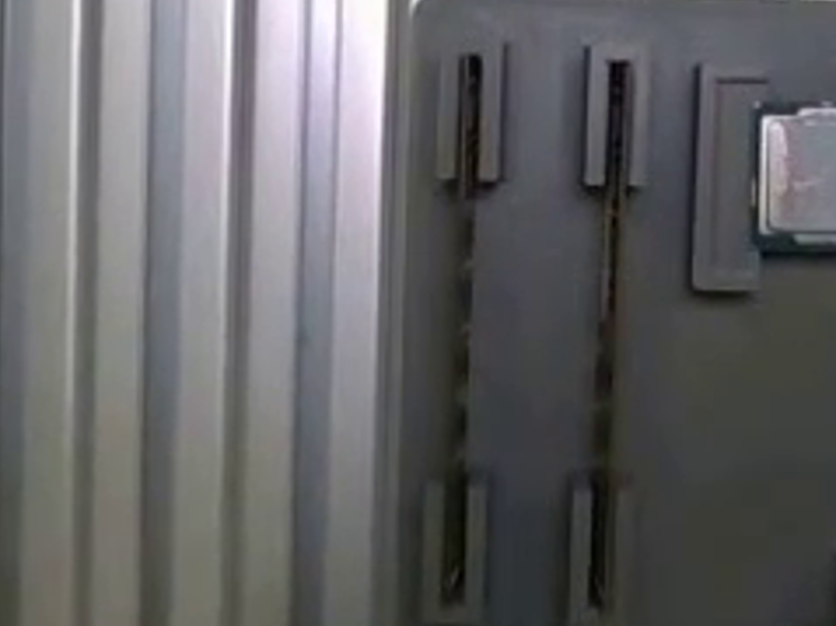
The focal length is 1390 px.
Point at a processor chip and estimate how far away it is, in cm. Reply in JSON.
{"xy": [820, 155], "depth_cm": 34.4}
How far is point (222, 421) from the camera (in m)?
0.36
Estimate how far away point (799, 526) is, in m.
0.36
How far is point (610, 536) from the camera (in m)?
0.34
